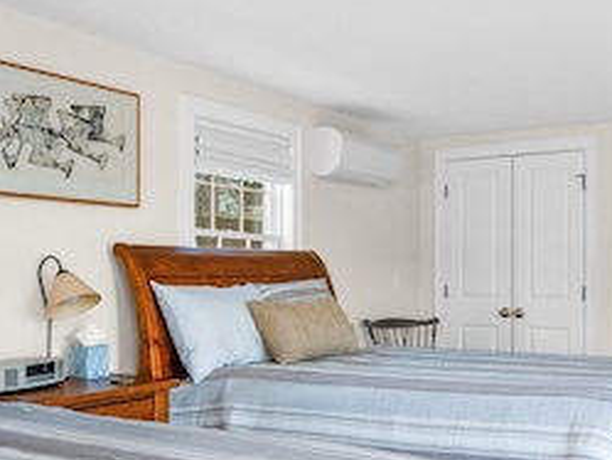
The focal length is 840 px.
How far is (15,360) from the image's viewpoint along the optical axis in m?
3.09

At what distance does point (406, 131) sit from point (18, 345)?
3.40 m

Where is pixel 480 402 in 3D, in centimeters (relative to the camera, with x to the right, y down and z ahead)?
(59, 58, 281)

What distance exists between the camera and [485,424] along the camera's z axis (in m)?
2.75

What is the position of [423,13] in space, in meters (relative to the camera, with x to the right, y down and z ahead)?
(0.47, -0.86, 3.39)

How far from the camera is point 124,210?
3.93m

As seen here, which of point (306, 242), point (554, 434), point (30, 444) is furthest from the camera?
point (306, 242)

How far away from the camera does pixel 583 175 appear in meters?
5.69

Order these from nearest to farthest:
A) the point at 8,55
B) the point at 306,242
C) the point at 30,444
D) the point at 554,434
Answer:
1. the point at 30,444
2. the point at 554,434
3. the point at 8,55
4. the point at 306,242

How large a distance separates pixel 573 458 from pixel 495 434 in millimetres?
268

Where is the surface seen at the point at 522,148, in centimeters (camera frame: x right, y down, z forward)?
(152, -56, 590)

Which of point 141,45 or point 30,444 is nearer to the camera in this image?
point 30,444

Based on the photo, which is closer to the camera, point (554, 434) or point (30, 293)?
point (554, 434)

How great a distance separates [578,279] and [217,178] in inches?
104

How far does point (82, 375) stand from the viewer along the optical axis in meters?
3.43

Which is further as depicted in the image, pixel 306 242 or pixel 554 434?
pixel 306 242

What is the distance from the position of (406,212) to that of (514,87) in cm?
172

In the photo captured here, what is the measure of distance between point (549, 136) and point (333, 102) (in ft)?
5.56

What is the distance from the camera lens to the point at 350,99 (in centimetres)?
498

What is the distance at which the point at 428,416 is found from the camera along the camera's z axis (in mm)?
2851

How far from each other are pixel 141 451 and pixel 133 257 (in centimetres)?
209

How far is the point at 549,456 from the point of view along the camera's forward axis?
8.52 ft

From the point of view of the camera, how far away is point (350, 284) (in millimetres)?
5480
